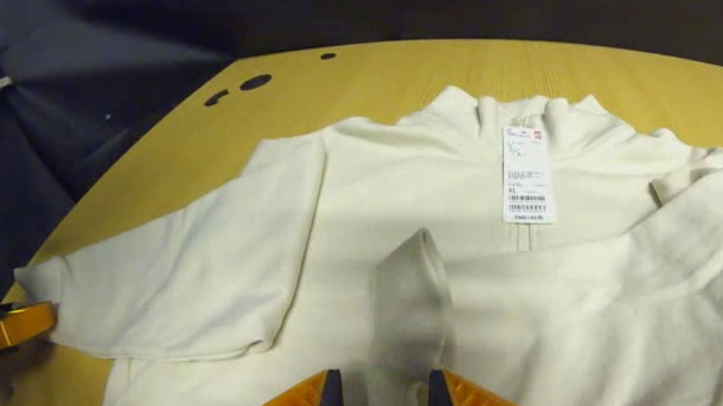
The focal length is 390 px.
What's the depth to the paper tag at column 529, row 173, in millimeters? Reply in plain English.
Measured from the camera, the paper tag at column 529, row 173 is 281 millimetres away.
In this image, which is closer: pixel column 546, row 246 or the white garment at column 593, row 334? Reply in plain English.
In the comparison between pixel column 546, row 246 and the white garment at column 593, row 334, the closer to the camera is the white garment at column 593, row 334.
Compute the norm of the vector from the paper tag at column 529, row 173 to the white garment at column 593, row 334. [millimeters] Reply in plain English.
The Euclidean distance from the paper tag at column 529, row 173 to the white garment at column 593, row 334 measures 158 millimetres.
Along the optical axis, what's the offset from pixel column 371, row 391 to pixel column 186, row 182, in millimeters? Reply in plain English.
The front-to-back separation from pixel column 371, row 391 back to pixel column 186, row 182 is 213 millimetres.
Depth order question: does pixel column 401, row 171 come after pixel column 146, row 180 going away from the camera?
no
Compared with pixel column 539, row 149, is pixel column 531, row 217 farther from the camera?
no
